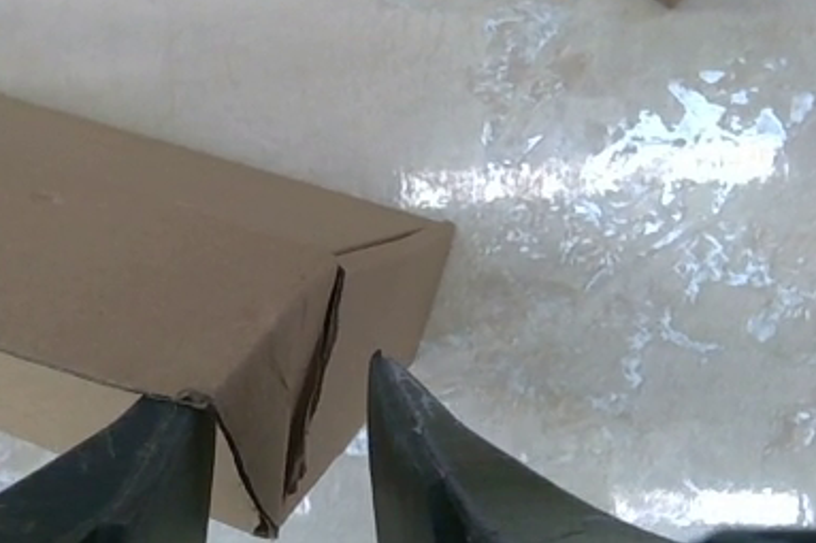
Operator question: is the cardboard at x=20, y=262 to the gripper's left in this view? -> Yes
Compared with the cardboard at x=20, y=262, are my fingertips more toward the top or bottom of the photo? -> Bottom
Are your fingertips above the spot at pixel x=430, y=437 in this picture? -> Yes
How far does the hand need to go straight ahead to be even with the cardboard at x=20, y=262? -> 0.019 meters
